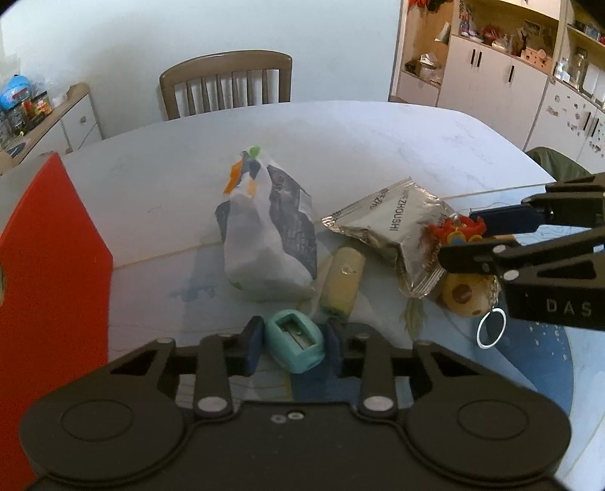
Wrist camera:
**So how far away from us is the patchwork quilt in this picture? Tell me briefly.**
I can't tell, because I don't see any patchwork quilt.

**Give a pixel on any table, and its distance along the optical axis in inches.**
x=378, y=151, 12.6 inches

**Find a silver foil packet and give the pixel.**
x=393, y=230

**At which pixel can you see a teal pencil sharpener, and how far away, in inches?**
x=296, y=341, 5.3 inches

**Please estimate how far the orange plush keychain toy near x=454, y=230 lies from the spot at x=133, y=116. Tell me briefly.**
Roughly 39.9 inches in a straight line.

